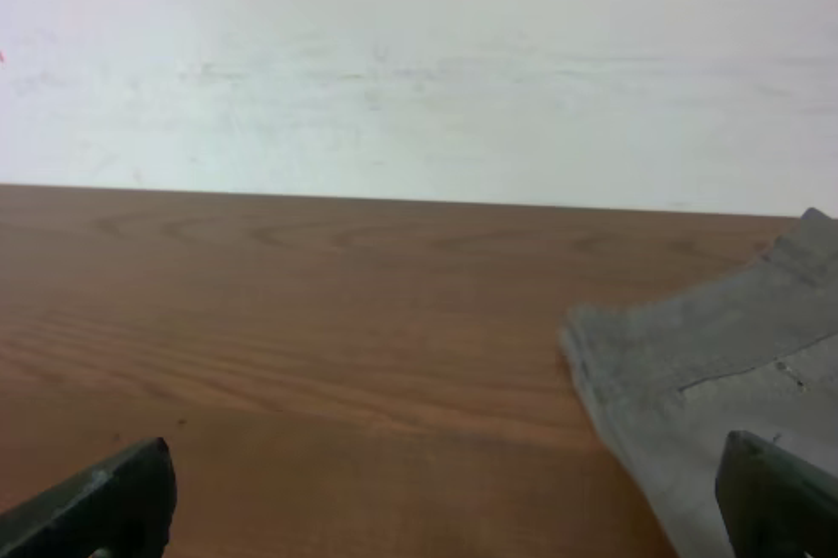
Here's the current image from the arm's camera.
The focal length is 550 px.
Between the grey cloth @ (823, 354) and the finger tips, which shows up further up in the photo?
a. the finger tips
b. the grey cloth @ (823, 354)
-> b. the grey cloth @ (823, 354)
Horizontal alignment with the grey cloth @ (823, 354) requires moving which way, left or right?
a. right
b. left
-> a. right
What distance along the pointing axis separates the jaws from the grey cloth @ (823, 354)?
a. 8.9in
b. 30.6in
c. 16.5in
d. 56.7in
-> a. 8.9in
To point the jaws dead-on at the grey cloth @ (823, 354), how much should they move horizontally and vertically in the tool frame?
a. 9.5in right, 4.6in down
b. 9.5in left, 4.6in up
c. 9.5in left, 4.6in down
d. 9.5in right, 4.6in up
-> a. 9.5in right, 4.6in down
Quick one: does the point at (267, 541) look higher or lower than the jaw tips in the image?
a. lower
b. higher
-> a. lower
